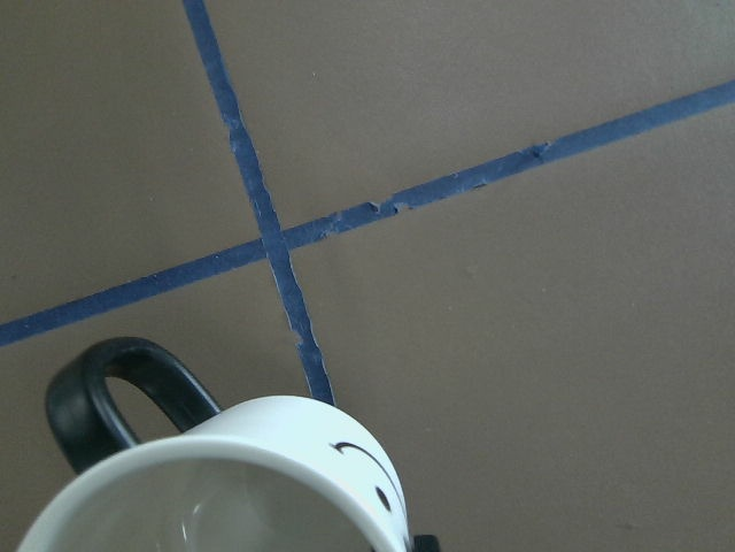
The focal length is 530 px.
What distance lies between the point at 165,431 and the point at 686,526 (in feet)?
0.75

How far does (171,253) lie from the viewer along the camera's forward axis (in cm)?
24.6

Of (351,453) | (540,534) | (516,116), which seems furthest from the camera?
(516,116)

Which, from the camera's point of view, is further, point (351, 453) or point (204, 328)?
point (204, 328)

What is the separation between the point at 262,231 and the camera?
246 millimetres

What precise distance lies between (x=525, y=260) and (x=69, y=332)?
21.0 centimetres

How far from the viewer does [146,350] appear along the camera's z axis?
17.7cm

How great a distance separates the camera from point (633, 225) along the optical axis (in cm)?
24.2

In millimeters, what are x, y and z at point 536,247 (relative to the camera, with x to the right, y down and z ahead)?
(77, -14, 242)

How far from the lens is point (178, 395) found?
18.0cm

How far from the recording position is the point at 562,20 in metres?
0.26

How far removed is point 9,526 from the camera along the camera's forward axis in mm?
234

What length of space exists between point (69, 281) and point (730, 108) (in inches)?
12.51

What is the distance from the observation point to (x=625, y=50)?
0.827 feet

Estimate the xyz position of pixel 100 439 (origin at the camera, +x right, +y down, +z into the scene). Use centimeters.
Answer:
(-6.0, 3.6, 12.0)

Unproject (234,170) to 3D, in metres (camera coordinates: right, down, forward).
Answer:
(-0.062, -0.050, 0.250)

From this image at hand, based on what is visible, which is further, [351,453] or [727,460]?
[727,460]

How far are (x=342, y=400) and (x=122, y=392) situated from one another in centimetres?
9.9

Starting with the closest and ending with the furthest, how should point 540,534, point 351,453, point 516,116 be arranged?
point 351,453
point 540,534
point 516,116

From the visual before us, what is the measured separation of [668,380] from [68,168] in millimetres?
292

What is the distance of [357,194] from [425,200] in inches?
1.24

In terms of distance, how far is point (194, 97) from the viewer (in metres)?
0.26

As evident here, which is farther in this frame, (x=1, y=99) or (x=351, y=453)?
(x=1, y=99)
